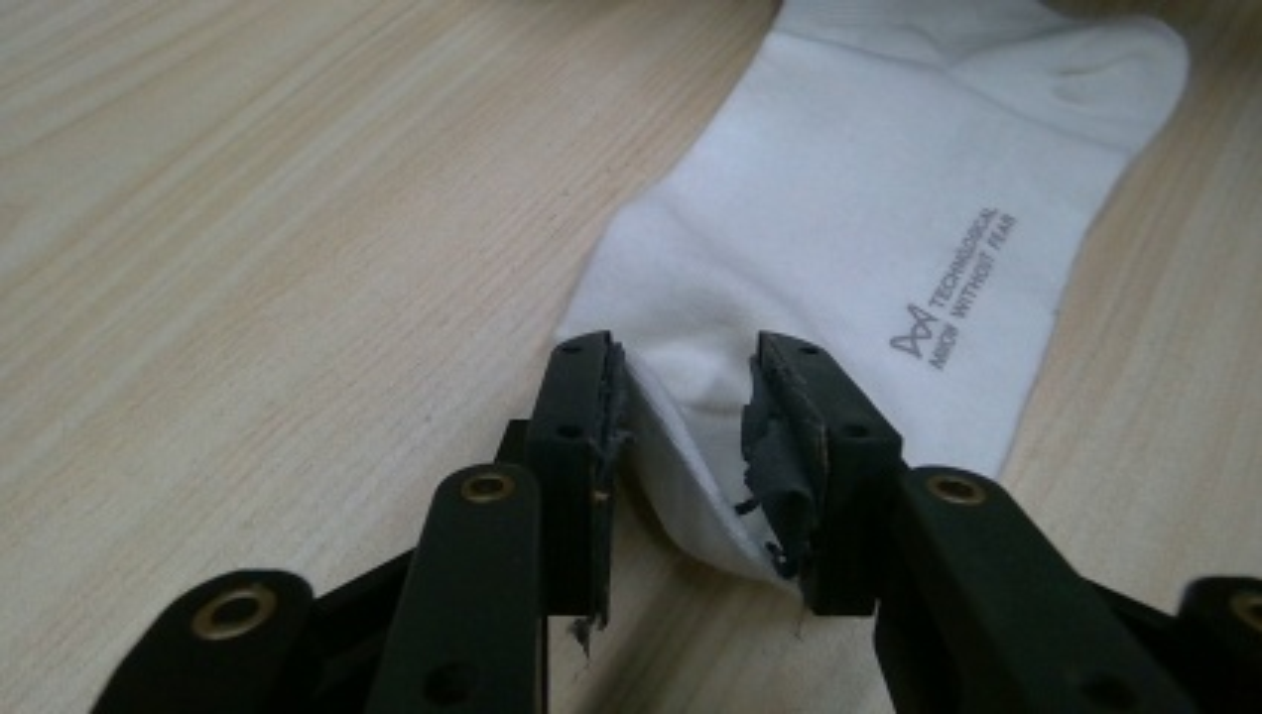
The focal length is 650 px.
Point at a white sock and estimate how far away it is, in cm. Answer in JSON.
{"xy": [864, 218], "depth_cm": 13.6}
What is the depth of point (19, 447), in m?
0.109
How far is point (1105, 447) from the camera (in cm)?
11.6
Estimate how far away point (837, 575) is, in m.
0.074
